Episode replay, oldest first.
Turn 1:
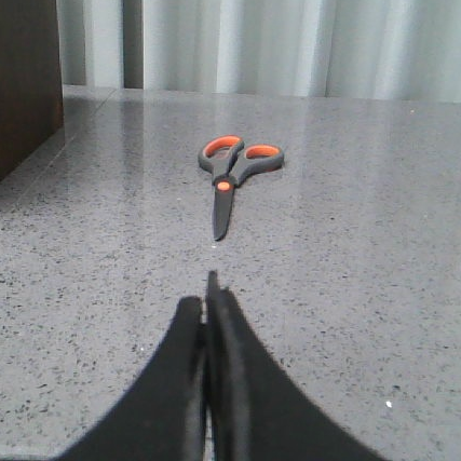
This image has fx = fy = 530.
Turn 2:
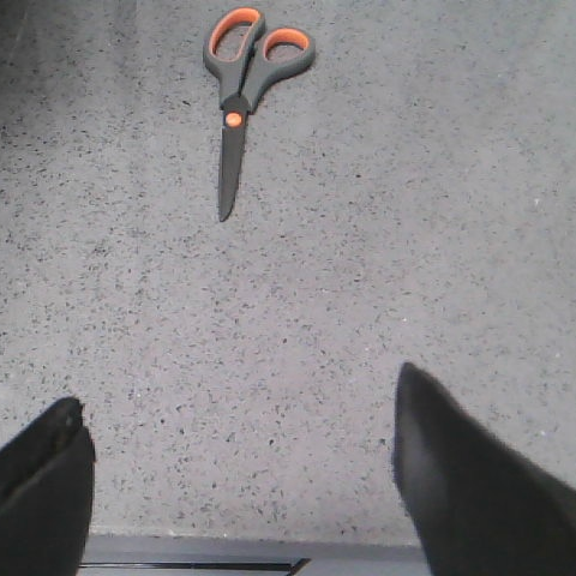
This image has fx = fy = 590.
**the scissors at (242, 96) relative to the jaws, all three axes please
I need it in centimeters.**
left by 0.0, up by 4.3, forward by 31.8

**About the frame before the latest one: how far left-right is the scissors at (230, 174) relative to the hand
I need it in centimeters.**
right by 2.1

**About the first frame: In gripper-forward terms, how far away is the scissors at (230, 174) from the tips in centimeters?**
33.2

